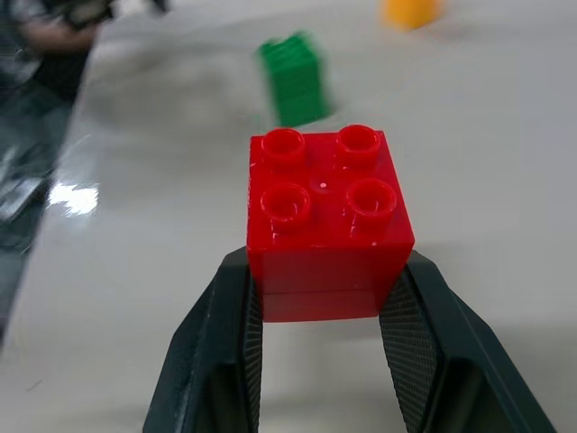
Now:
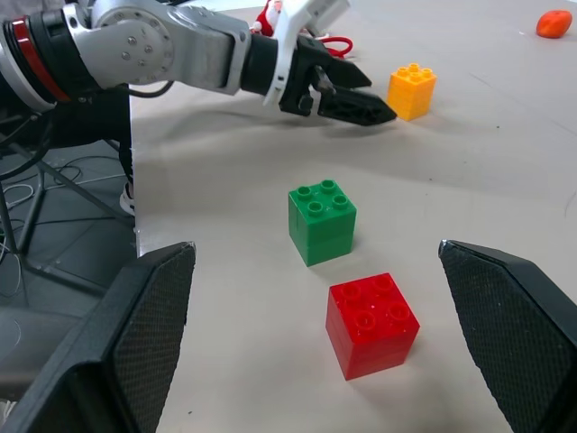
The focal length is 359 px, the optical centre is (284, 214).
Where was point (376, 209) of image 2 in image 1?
hidden
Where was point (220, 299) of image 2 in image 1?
[109, 256]
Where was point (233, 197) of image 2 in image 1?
[165, 137]
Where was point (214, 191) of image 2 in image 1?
[147, 132]
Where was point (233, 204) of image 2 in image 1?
[163, 146]
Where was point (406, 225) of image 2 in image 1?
hidden
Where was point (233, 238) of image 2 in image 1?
[148, 185]
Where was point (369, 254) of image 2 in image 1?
hidden
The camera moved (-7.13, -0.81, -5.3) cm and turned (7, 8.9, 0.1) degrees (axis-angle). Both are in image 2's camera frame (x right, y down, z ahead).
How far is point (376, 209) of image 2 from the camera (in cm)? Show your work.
In image 1: hidden, so can't triangulate
Depth: about 25.3 cm
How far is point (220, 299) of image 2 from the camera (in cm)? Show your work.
In image 1: (109, 256)
Lens distortion: small
Without the rotation = (109, 256) rotated by (-7, -8.9, -0.1) degrees = (28, 308)
Disparity in x = 28 - 220 = -192 px
Pixels from centre = 28 - 284 = -256 px
Depth = (focal length * move right - pixels from centre * move ahead) / disparity = (359 * (-7.13) - (-256) * (-5.3)) / (-192) = (-2559.67 - 1356.8) / (-192) = -3916.47 / (-192) = 20.4 cm
